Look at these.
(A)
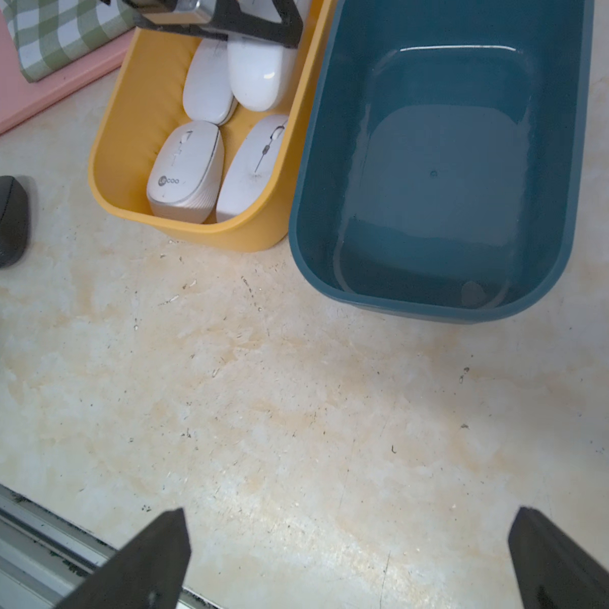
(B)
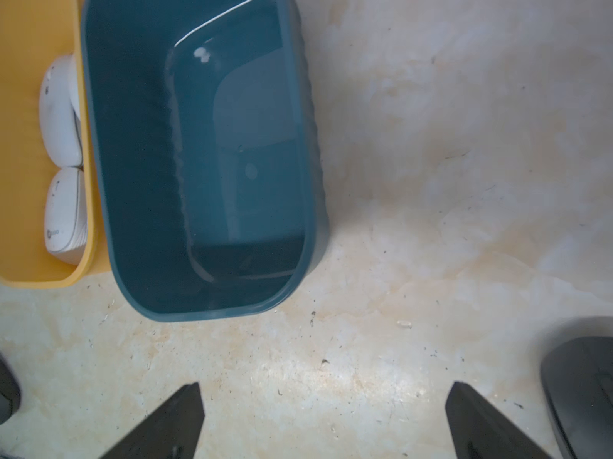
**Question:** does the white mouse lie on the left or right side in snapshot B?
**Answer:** left

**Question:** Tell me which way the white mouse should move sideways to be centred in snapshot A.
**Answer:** right

